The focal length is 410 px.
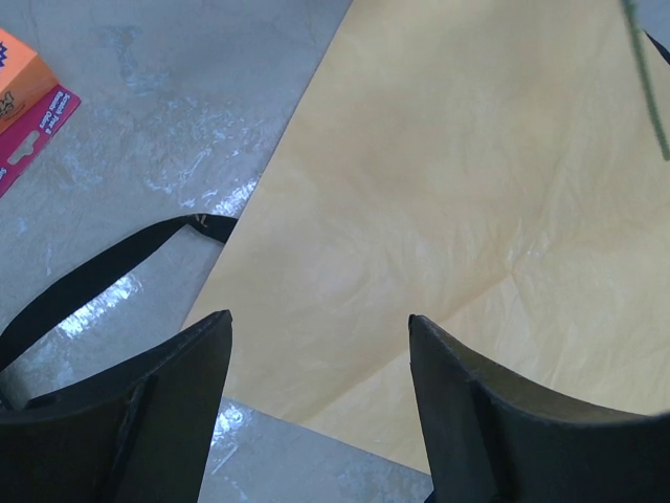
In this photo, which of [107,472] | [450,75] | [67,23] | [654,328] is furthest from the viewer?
[654,328]

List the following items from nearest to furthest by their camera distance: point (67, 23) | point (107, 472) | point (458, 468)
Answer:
1. point (107, 472)
2. point (458, 468)
3. point (67, 23)

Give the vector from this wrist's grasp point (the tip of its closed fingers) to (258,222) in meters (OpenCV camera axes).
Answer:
(-0.058, -0.050, 0.175)

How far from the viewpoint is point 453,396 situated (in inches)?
3.74

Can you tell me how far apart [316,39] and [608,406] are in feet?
1.534

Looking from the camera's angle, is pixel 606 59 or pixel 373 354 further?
pixel 606 59

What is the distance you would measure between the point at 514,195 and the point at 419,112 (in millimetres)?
131

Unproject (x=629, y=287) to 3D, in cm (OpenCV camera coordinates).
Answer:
(32.6, 3.7, 45.6)

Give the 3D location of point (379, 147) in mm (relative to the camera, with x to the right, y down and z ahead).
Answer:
(34, -96, 366)

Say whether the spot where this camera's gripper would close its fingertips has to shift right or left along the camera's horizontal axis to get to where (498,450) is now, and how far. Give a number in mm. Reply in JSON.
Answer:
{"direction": "right", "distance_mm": 35}

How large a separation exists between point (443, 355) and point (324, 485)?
283 millimetres

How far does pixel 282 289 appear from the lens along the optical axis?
328 millimetres

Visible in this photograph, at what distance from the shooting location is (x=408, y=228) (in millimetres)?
371

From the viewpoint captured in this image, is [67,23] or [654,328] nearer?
[67,23]

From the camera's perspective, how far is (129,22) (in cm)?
30.3

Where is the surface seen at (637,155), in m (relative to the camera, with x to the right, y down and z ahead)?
(0.352, -0.118, 0.481)

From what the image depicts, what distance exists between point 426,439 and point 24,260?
0.288 metres

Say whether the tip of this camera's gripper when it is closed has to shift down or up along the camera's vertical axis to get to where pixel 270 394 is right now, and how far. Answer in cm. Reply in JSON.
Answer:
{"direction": "down", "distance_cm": 8.6}

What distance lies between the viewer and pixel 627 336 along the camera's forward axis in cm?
44.5

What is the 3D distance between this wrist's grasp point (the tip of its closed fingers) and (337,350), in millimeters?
201

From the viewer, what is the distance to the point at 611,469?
0.154 feet

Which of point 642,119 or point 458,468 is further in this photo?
point 642,119

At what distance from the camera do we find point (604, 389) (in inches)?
16.83

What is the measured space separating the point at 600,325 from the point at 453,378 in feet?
1.406

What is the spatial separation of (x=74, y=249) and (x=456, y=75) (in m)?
0.365

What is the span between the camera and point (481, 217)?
0.400m

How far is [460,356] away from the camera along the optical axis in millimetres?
102
